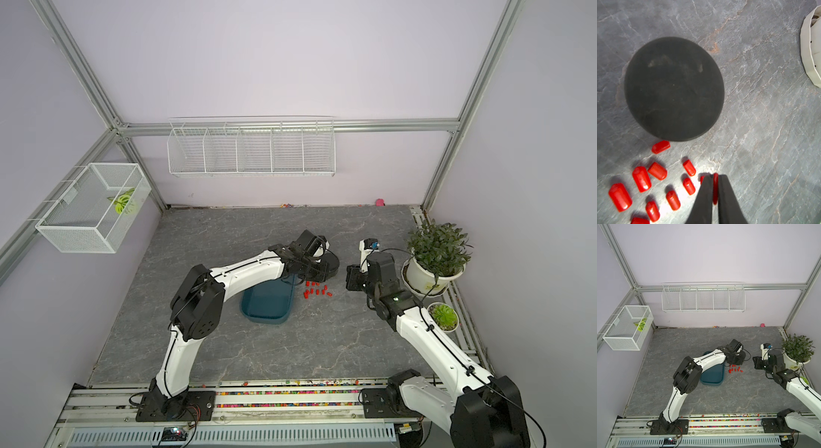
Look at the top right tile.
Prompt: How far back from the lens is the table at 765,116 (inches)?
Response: 8.1 in.

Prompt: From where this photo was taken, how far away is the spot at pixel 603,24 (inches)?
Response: 4.7 in.

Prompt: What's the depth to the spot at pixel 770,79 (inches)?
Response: 8.4 in.

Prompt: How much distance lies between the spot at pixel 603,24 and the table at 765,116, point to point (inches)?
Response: 8.9 in.

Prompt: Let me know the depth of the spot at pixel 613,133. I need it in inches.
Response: 4.8 in.

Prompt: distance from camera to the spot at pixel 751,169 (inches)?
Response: 7.6 in.

